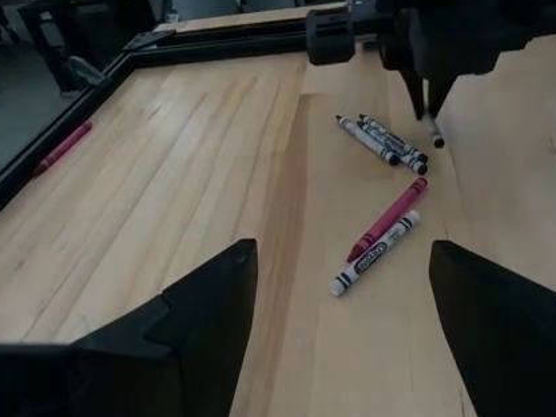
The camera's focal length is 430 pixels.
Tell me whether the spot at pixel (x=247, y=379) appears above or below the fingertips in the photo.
below

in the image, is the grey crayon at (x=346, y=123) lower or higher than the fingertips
higher

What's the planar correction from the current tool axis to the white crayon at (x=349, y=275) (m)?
right: 0.014 m and down: 0.083 m

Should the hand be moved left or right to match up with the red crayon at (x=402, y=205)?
right

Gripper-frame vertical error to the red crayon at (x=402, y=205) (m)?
down: 0.060 m

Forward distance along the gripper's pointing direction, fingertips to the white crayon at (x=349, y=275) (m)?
0.128 m

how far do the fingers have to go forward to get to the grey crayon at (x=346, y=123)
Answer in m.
0.293 m

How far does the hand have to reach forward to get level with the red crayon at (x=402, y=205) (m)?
0.183 m

